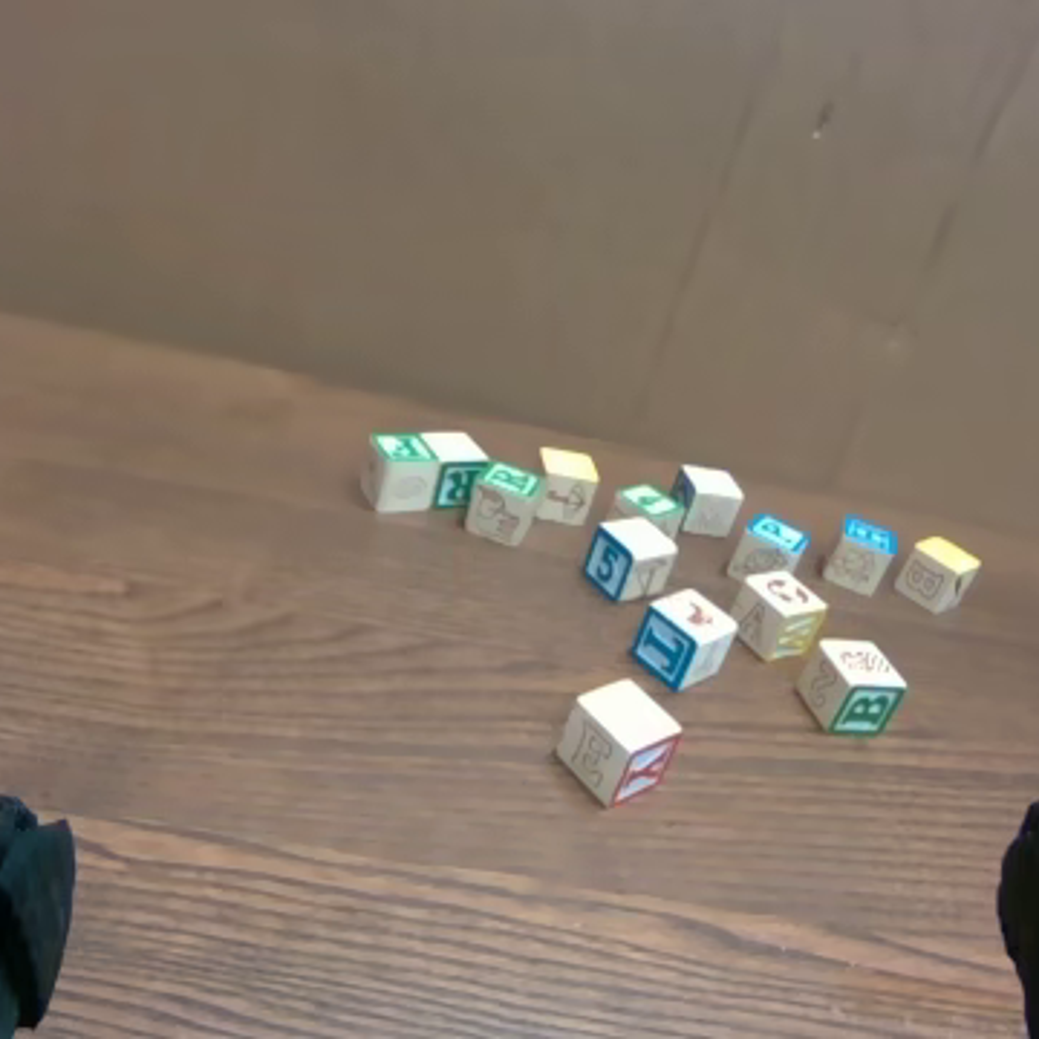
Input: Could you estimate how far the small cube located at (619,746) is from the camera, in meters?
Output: 0.335 meters
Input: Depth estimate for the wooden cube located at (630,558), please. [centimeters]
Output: 45.7 centimeters
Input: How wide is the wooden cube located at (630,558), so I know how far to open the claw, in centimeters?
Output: 4.0 centimeters
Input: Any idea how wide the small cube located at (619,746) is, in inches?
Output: 1.7 inches
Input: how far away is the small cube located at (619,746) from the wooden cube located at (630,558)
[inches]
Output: 5.5 inches
